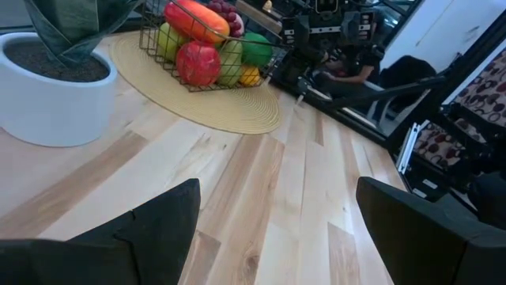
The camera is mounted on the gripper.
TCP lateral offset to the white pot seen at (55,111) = 19.2 centimetres left
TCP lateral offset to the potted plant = 18.9 centimetres left
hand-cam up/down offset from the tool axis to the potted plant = 3.6 centimetres up
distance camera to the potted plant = 23.0 centimetres
